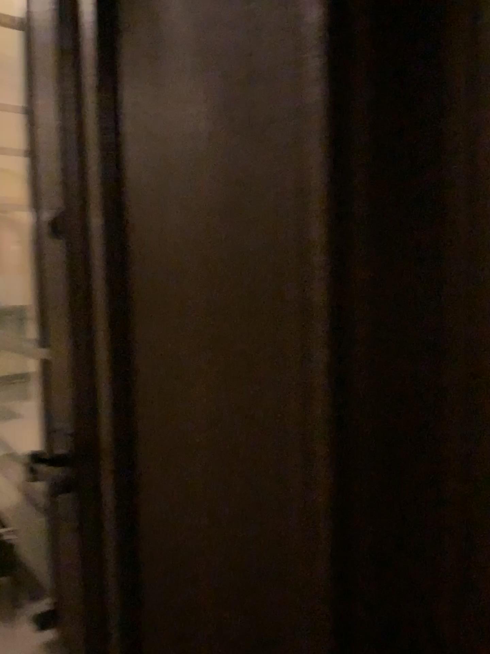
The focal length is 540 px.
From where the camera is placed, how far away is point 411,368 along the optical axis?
492 millimetres

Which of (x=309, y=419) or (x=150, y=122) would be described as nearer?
(x=309, y=419)

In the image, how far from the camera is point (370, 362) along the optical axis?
0.55 m

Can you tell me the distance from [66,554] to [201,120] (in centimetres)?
87

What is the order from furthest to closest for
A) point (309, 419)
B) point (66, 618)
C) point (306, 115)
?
point (66, 618) > point (309, 419) > point (306, 115)

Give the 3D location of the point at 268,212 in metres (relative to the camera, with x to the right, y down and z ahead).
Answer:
(0.03, -0.12, 0.63)

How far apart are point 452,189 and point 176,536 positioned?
62 centimetres

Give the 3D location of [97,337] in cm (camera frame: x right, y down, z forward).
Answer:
(-24, 3, 88)

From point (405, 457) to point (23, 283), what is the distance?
90 centimetres

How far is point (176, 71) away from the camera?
0.73 meters

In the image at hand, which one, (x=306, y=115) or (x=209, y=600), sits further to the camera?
(x=209, y=600)

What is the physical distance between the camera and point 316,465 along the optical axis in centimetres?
59

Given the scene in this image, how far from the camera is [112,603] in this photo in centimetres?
92

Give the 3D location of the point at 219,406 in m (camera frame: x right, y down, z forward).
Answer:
(-0.03, 0.11, 0.69)

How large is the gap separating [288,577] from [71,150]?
764 mm

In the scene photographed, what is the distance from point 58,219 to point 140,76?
0.34 m

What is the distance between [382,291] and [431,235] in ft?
0.25

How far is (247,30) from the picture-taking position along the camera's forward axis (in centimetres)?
62

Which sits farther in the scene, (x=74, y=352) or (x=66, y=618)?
(x=66, y=618)

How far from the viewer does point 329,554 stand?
58 centimetres

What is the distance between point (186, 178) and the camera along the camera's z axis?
72 centimetres

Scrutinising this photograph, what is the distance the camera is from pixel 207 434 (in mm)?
740

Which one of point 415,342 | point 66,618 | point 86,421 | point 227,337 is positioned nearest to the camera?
point 415,342
